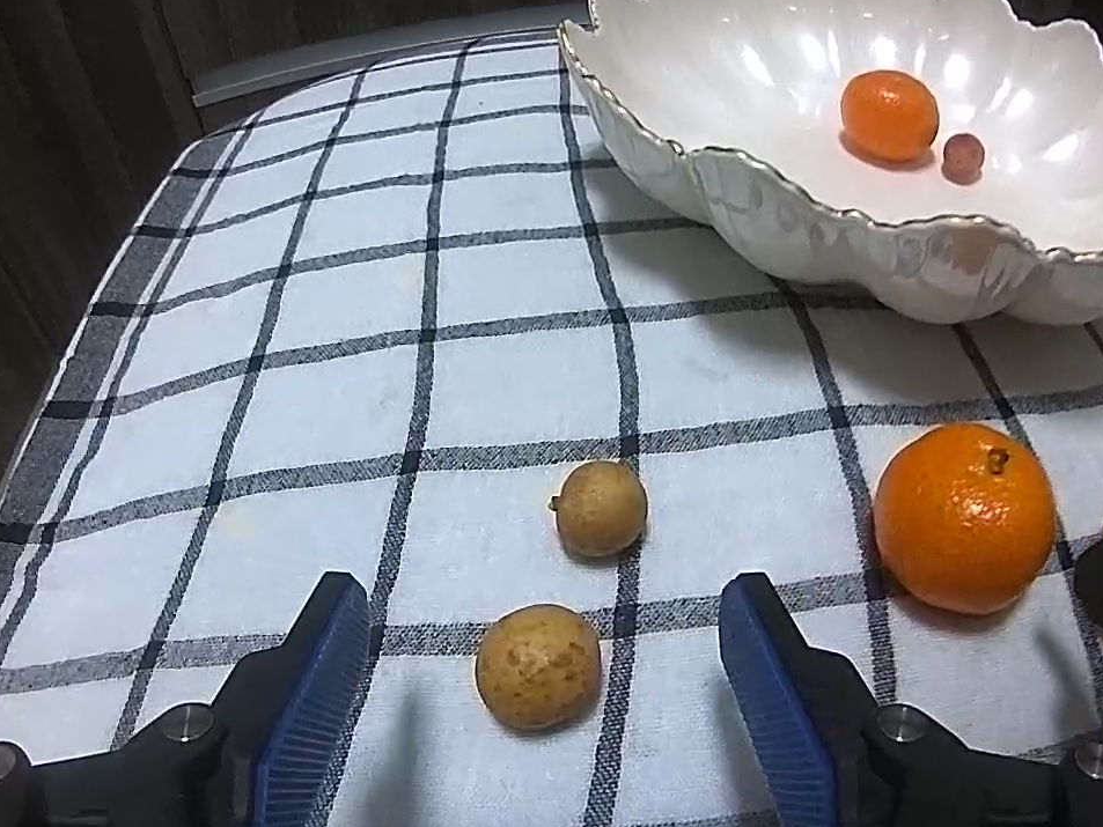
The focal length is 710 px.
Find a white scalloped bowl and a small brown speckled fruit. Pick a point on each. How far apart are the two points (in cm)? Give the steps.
White scalloped bowl: pixel (708, 79), depth ≈ 31.6 cm
Small brown speckled fruit: pixel (541, 654), depth ≈ 13.4 cm
Offset in the image plane ≈ 22.4 cm
Depth offset = 31.6 − 13.4 = 18.2 cm
Distance = √(offset in the image plane² + depth offset²) = √(22.4² + 18.2²) = 28.9 cm
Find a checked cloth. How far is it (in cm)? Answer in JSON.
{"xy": [399, 298], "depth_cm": 24.8}
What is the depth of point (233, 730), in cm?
7.5
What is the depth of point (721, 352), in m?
0.217
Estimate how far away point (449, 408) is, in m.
0.210
